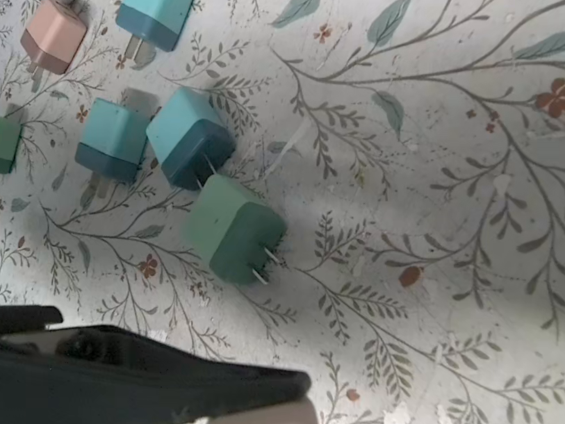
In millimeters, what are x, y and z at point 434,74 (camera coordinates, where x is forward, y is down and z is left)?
(223, -62, -73)

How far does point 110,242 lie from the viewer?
13.44 inches

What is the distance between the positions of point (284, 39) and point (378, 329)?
0.536 ft

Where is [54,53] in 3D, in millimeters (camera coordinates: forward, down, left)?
(386, -121, 186)

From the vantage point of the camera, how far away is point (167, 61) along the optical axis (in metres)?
0.333

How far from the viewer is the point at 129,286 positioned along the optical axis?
0.324m

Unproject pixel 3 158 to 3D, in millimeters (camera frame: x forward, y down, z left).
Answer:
(424, -45, 250)

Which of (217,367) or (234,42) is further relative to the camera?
(234,42)

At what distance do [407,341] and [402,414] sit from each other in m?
0.030

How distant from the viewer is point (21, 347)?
0.108 metres

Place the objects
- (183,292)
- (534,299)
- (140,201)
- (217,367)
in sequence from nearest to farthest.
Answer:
(217,367) → (534,299) → (183,292) → (140,201)

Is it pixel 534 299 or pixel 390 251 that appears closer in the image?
pixel 534 299

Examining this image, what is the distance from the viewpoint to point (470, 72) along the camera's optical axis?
21.3cm

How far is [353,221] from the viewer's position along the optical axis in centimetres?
23.7

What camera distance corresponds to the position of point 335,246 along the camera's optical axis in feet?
0.788

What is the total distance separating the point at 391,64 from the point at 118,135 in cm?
18.3

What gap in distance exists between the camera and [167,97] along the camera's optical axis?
32.8 cm

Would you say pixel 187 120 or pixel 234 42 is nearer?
pixel 187 120

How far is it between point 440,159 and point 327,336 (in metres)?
0.098

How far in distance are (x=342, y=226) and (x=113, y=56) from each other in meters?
0.241

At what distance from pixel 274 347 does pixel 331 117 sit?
0.393ft

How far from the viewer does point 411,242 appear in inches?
8.61

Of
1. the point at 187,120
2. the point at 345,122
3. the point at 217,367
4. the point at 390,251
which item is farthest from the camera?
the point at 187,120
